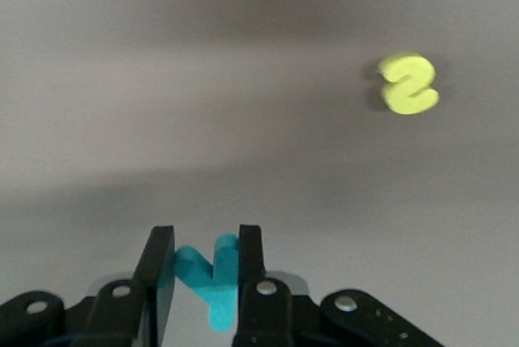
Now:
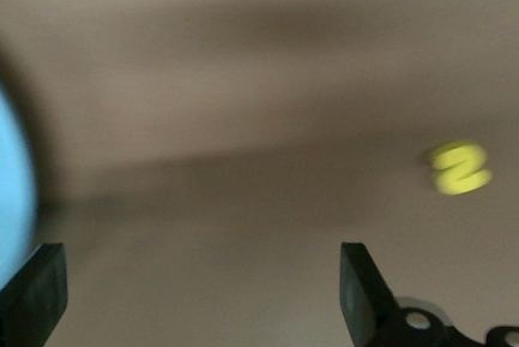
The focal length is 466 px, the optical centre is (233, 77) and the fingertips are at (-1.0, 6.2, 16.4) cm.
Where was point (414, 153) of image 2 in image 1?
[360, 62]
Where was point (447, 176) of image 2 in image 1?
[398, 90]
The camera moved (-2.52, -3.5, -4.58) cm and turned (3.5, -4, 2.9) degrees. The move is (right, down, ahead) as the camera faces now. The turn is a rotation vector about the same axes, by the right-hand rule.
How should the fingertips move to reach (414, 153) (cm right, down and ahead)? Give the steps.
Match in image 1: (360, 62)
Lens distortion: small
Without the rotation = (360, 62) rotated by (-3.5, 4, -2.9) degrees = (395, 83)
Parallax in y = 83 - 153 = -70 px
Pixels from centre = 83 - 77 = 6 px
Depth = (focal length · move down - pixels from centre · move ahead) / parallax = (466 · (-3.5) - 6 · (-4.58)) / (-70) = (-1631 - (-27.48)) / (-70) = -1603.52 / (-70) = 22.9 cm
Right of the camera = (x - centre x) · depth / focal length = (414 - 233) · 22.9 / 466 = 8.9 cm
Down from the camera = (y - centre y) · depth / focal length = (153 - 77) · 22.9 / 466 = 3.7 cm
From the fingertips = (right, down, depth) - fingertips = (8.9, 3.7, 22.9) - (-1.0, 6.2, 16.4) = (9.9, -2.5, 6.5) cm
Between the fingers? no
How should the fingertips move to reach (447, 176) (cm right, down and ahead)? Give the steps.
Match in image 1: (398, 90)
Lens distortion: small
Without the rotation = (398, 90) rotated by (-3.5, 4, -2.9) degrees = (437, 110)
Parallax in y = 110 - 176 = -66 px
Pixels from centre = 110 - 77 = 33 px
Depth = (focal length · move down - pixels from centre · move ahead) / parallax = (466 · (-3.5) - 33 · (-4.58)) / (-66) = (-1631 - (-151.14)) / (-66) = -1479.86 / (-66) = 22.4 cm
Right of the camera = (x - centre x) · depth / focal length = (447 - 233) · 22.4 / 466 = 10.3 cm
Down from the camera = (y - centre y) · depth / focal length = (176 - 77) · 22.4 / 466 = 4.8 cm
From the fingertips = (right, down, depth) - fingertips = (10.3, 4.8, 22.4) - (-1.0, 6.2, 16.4) = (11.3, -1.4, 6.0) cm
Between the fingers? no
